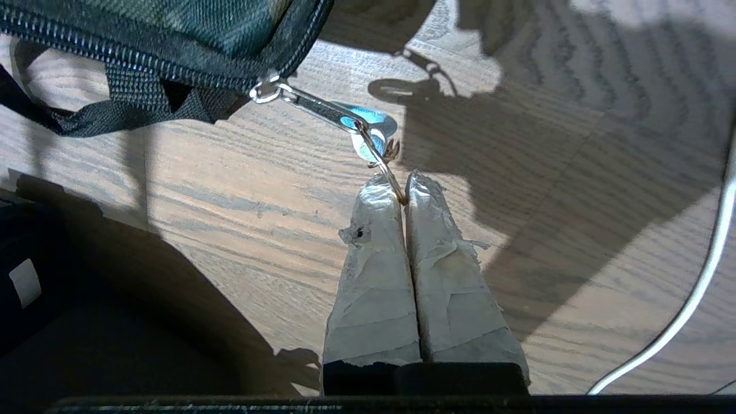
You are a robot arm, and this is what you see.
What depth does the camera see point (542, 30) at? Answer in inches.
approximately 9.1 in
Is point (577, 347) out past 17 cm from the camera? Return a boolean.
true
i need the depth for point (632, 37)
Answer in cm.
approximately 22.7 cm
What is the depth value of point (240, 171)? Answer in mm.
approximately 319 mm
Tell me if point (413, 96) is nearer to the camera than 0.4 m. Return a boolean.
true
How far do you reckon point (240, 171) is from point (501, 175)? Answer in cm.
approximately 21.7 cm
